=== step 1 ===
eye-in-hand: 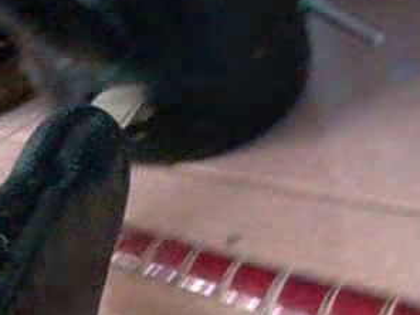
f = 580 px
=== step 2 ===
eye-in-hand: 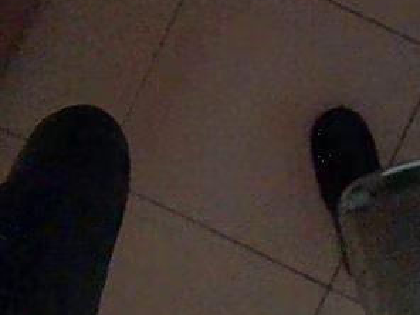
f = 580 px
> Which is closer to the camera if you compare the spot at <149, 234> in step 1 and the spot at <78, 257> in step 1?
spot at <78, 257> in step 1
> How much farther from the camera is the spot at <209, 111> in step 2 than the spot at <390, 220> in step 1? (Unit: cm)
42.2
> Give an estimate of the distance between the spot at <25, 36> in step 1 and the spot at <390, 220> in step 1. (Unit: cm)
16.8
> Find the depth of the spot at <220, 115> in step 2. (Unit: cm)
62.6
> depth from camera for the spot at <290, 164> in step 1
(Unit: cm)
25.7
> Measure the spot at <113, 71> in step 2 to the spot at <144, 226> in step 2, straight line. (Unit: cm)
17.4
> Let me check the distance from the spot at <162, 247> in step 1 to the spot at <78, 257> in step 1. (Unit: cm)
15.9
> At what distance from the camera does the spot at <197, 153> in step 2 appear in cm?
63.3
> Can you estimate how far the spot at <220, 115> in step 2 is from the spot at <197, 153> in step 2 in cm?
4.9
